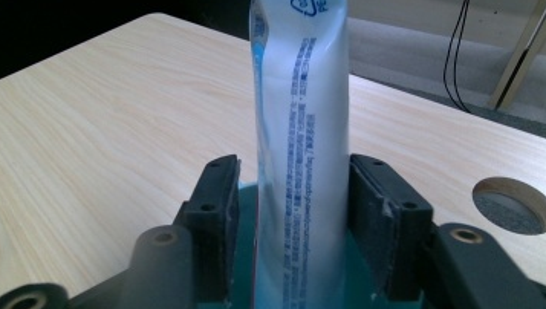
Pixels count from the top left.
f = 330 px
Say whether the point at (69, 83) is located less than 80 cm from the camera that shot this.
yes
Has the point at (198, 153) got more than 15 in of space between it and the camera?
no
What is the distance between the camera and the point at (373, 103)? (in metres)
about 0.330 m
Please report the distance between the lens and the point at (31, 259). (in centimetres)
about 23.1 cm
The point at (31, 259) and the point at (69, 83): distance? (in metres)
about 0.254 m
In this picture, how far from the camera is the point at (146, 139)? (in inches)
about 12.5 in
